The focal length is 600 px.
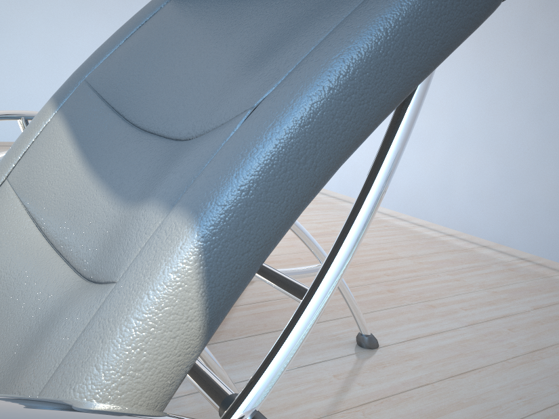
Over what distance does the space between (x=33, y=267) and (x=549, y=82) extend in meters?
2.92

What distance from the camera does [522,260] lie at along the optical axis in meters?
3.20

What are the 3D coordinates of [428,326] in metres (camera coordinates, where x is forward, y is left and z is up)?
(2.19, -0.55, -0.43)

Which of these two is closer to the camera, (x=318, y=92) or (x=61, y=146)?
(x=318, y=92)

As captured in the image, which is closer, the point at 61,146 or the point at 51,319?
the point at 51,319

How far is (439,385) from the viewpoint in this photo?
176 centimetres

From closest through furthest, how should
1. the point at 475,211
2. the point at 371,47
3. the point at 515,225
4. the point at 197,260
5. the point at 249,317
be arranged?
the point at 197,260
the point at 371,47
the point at 249,317
the point at 515,225
the point at 475,211

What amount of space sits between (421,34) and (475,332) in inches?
72.9

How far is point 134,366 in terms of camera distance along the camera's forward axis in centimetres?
46

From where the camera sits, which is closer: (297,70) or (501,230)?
(297,70)

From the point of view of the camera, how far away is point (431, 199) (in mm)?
3739

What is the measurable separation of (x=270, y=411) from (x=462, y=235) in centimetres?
233

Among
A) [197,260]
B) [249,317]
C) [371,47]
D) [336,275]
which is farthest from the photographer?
[249,317]

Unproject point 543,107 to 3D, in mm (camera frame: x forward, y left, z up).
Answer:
(3089, -1352, 521)

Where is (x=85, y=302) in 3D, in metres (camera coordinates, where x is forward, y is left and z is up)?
(0.56, 0.18, -0.09)

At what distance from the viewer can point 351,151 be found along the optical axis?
20.8 inches

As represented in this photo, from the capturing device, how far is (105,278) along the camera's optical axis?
0.58 metres

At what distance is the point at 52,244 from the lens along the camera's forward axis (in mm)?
804

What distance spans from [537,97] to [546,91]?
6 cm

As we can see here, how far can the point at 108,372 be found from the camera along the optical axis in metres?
0.46

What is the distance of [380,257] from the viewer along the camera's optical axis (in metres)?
3.03

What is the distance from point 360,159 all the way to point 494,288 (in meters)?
1.77

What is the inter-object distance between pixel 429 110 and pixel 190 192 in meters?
3.41
